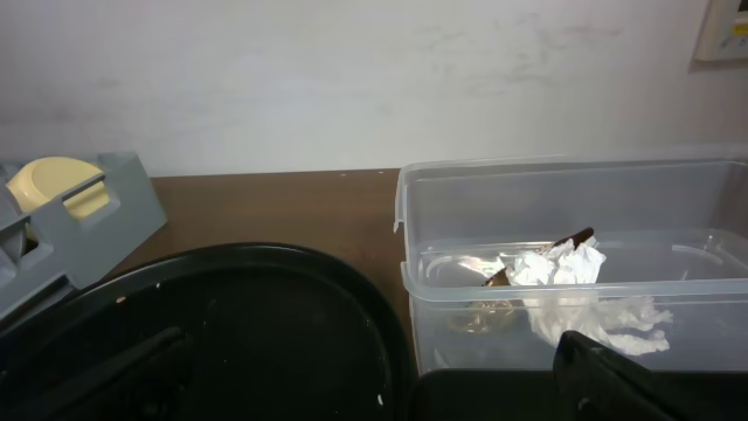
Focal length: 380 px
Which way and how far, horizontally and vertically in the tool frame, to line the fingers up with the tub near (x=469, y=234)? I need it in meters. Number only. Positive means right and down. (0.104, 0.123)
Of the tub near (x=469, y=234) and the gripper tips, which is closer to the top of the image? the tub near (x=469, y=234)
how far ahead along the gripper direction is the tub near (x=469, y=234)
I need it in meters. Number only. 0.290
